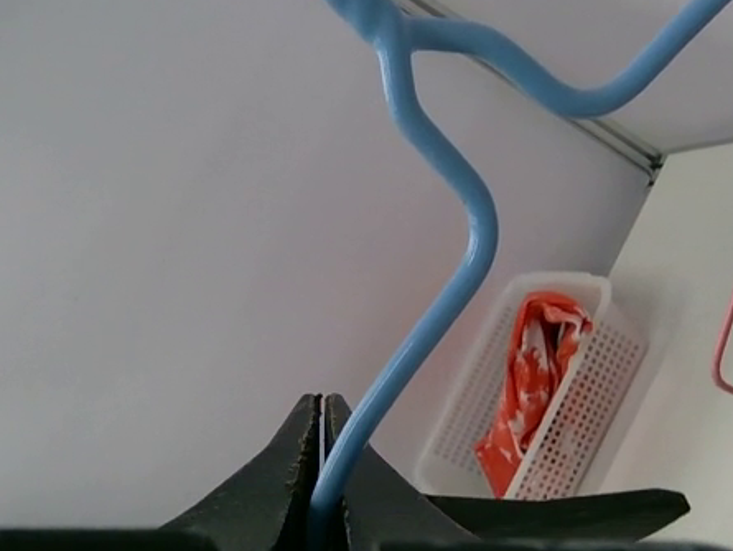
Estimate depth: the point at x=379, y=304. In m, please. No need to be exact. around 0.94 metres
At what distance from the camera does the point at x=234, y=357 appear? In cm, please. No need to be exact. around 89 centimetres
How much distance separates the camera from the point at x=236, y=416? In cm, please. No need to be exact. around 89 centimetres
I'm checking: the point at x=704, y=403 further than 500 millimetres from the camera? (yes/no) yes
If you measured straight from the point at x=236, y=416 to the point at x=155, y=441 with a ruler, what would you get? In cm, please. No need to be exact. around 11 centimetres
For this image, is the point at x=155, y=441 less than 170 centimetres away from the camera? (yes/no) yes
